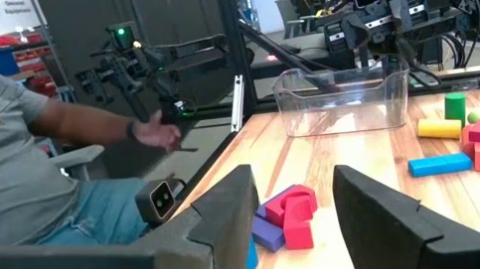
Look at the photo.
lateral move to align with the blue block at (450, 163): Right by 23 centimeters.
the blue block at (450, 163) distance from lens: 43 centimeters.
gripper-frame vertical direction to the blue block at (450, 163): Down.
